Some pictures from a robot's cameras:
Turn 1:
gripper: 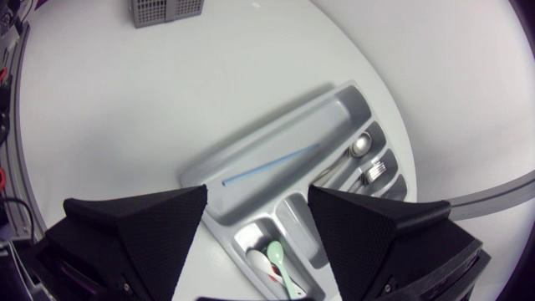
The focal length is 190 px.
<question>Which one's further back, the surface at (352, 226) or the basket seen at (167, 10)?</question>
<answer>The basket seen at (167, 10) is deeper.</answer>
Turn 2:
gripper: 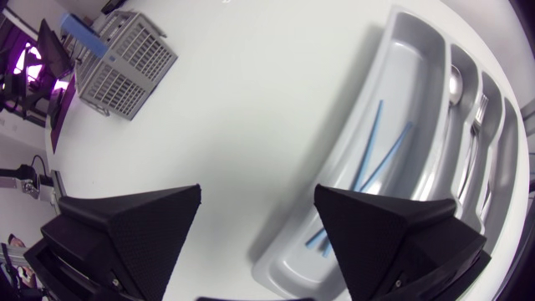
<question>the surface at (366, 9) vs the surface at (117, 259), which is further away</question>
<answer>The surface at (366, 9) is deeper.</answer>
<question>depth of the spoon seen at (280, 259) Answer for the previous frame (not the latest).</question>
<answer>It's about 22.2 centimetres away.</answer>
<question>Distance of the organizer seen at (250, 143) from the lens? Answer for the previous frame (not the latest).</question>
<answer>Maybe 23.4 centimetres.</answer>
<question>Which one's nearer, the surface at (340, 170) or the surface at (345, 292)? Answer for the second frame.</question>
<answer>The surface at (345, 292) is in front.</answer>
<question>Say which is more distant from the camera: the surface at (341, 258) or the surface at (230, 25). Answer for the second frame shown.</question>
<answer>It would be the surface at (230, 25).</answer>
